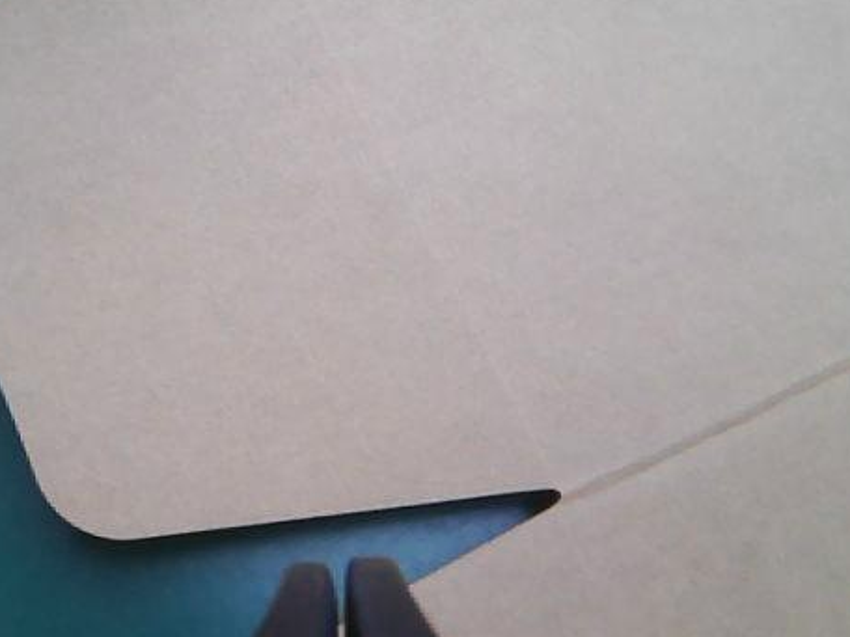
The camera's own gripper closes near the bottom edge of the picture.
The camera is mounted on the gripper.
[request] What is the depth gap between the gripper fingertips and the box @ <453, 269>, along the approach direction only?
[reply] 117 mm
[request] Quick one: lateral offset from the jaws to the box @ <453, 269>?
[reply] 29 mm to the right
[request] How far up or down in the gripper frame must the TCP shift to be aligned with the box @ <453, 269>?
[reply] 20 mm up
